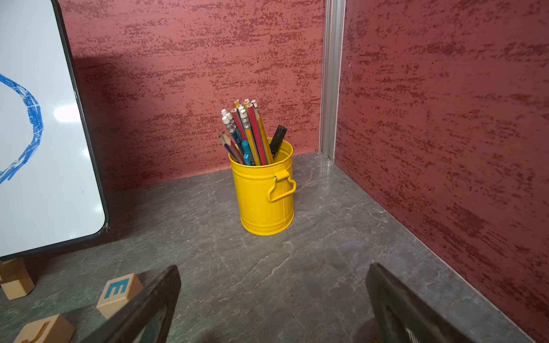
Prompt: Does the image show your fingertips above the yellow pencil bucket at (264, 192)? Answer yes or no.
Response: No

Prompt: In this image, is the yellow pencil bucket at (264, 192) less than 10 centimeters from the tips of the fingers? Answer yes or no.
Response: No

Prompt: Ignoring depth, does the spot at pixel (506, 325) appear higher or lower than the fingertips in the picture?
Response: Lower

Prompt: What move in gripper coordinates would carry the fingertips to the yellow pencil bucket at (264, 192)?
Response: 1.1 centimeters to the left, 5.5 centimeters down, 15.4 centimeters forward

